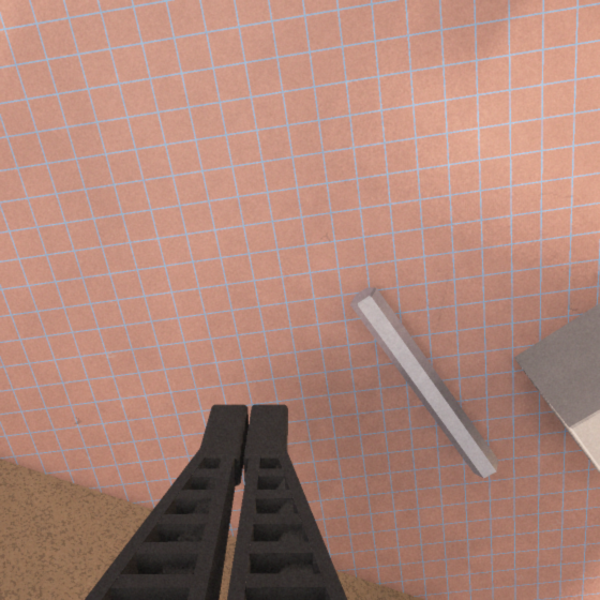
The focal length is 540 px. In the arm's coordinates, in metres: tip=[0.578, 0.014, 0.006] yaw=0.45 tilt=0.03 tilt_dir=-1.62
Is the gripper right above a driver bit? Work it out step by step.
Driver bit: pixel (423, 380)
Going straight down, the gripper lands at: (264, 329)
Error right in the picture ≈ 0.047 m
Error up in the picture ≈ -0.013 m
Picture right, in the arm's axes = (cos(yaw), sin(yaw)) = (cos(0.45), sin(0.45)) = (0.900, 0.435)
Picture up, in the arm's axes = (-sin(yaw), cos(yaw)) = (-0.435, 0.900)
Move = error right * picture right + error up * picture up = 0.047 * (0.900, 0.435) + (-0.013) * (-0.435, 0.900) = (0.048, 0.009) m
Goal = tip + move = (0.578, 0.014) + (0.048, 0.009) = (0.626, 0.023) m
Distance to move = sqrt(0.048^2 + 0.009^2) = 0.049 m
Lined up (within 0.02 m)? 0.049 >= 0.02, so no
